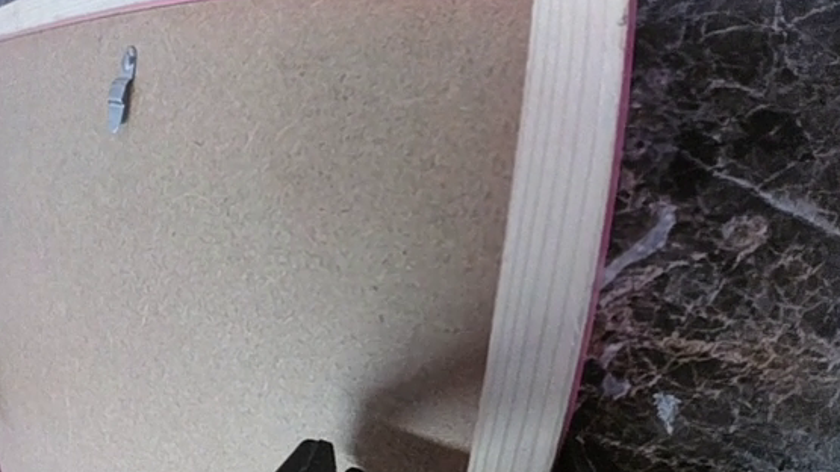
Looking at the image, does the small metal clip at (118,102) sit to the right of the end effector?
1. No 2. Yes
1
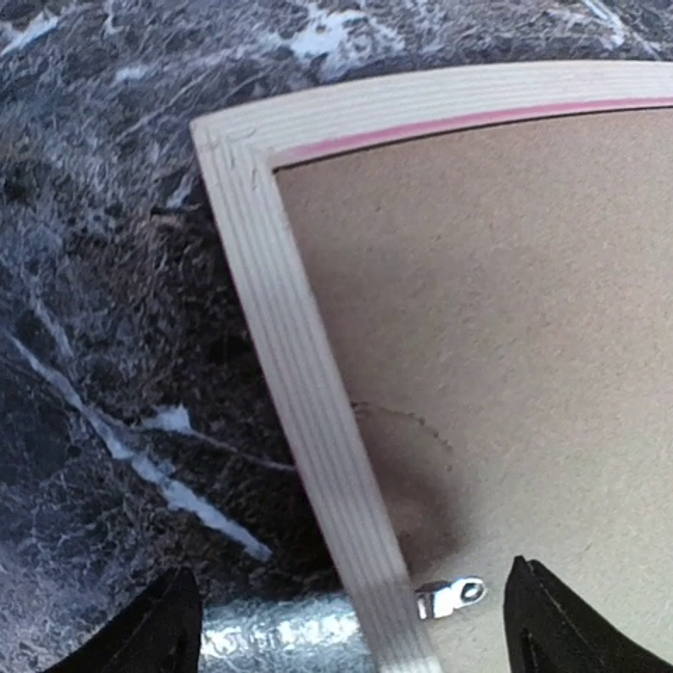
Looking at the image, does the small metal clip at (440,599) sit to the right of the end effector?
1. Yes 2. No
1
